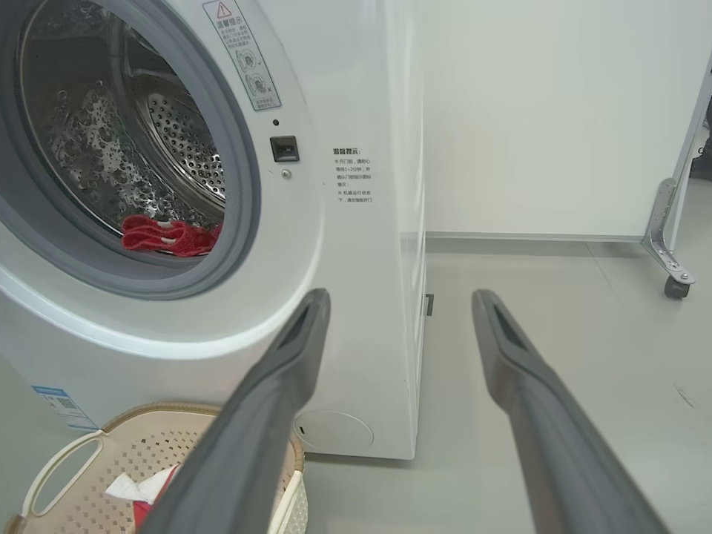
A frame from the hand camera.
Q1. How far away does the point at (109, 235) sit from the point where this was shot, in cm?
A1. 45.3 cm.

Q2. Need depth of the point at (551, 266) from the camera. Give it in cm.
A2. 86.5 cm.

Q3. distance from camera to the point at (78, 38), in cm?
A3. 50.5 cm.

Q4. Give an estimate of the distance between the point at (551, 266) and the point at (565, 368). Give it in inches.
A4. 13.1 in.

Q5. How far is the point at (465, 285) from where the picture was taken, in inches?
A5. 32.8 in.

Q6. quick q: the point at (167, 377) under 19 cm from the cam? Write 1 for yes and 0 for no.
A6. 0

